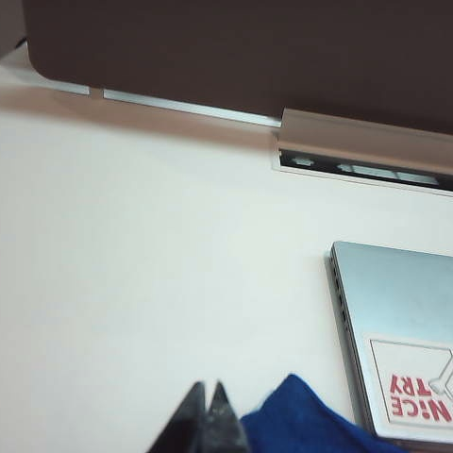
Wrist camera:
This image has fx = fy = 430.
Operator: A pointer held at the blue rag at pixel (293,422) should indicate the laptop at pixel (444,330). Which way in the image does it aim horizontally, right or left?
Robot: right
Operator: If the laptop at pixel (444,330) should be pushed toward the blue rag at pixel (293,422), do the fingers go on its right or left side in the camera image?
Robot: right
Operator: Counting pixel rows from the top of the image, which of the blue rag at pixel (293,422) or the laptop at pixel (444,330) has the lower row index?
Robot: the laptop
